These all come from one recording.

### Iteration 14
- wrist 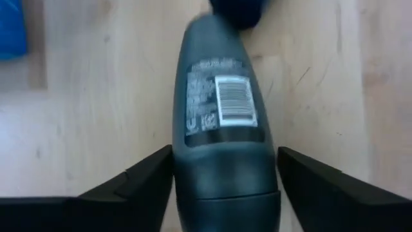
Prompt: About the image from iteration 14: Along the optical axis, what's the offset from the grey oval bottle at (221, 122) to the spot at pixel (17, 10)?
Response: 3.2 centimeters


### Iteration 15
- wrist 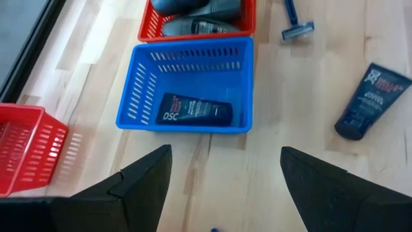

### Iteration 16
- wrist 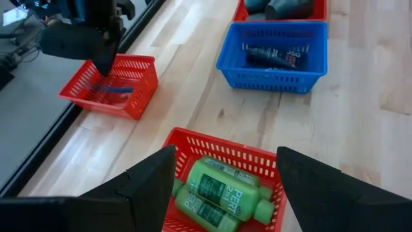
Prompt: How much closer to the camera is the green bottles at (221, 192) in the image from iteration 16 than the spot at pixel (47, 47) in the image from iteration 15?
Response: 16.3 centimeters

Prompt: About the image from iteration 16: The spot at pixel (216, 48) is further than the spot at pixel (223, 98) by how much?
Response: 7.4 centimeters

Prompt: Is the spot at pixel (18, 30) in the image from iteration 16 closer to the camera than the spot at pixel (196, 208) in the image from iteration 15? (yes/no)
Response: no

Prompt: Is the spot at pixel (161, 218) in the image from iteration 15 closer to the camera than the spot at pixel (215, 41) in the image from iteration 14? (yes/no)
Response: no

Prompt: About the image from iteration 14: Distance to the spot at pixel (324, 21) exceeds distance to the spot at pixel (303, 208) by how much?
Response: 2.9 centimeters

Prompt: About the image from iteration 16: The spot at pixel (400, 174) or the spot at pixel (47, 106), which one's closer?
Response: the spot at pixel (400, 174)

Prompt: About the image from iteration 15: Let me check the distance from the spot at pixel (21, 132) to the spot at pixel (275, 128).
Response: 38.0 centimeters

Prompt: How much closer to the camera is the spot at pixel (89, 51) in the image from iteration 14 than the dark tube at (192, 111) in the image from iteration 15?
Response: 14.4 centimeters

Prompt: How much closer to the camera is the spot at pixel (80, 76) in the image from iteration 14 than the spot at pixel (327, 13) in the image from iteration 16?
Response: 31.3 centimeters

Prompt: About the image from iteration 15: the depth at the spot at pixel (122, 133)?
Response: 28.8 centimeters

